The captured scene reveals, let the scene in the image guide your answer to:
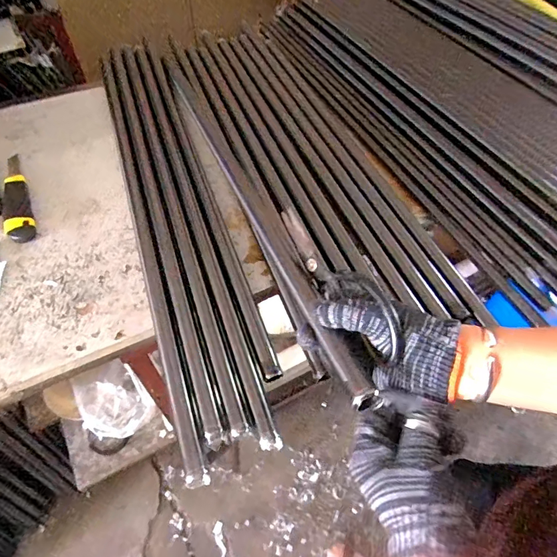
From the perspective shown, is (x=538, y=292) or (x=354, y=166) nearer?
(x=538, y=292)

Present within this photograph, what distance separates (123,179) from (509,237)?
0.595m

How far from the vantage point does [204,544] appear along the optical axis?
1.066m

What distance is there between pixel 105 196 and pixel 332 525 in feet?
3.346

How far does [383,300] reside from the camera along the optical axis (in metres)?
0.322

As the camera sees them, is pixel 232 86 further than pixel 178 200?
Yes

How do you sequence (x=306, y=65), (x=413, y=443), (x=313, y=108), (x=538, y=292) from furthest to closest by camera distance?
(x=306, y=65) > (x=313, y=108) > (x=538, y=292) > (x=413, y=443)

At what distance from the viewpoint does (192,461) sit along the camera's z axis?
1.329ft

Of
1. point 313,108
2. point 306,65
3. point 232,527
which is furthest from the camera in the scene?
point 232,527

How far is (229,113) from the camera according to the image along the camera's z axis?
749mm

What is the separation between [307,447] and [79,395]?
2.127 feet

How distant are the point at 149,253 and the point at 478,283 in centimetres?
46.3

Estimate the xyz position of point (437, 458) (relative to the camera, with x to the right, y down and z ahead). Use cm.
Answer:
(11.4, 12.9, 28.7)

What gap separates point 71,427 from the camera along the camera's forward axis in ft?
3.176

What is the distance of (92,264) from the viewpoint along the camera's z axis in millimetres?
557

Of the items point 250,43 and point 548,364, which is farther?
point 250,43

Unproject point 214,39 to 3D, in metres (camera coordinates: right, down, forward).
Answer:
(-0.138, -0.516, 0.869)

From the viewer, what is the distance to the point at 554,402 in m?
0.306

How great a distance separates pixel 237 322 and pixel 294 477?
0.845m

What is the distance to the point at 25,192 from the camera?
24.38 inches

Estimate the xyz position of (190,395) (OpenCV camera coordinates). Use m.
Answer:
(-0.096, 0.127, 0.437)

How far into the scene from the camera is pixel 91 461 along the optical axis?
932 mm

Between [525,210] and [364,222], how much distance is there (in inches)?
9.21
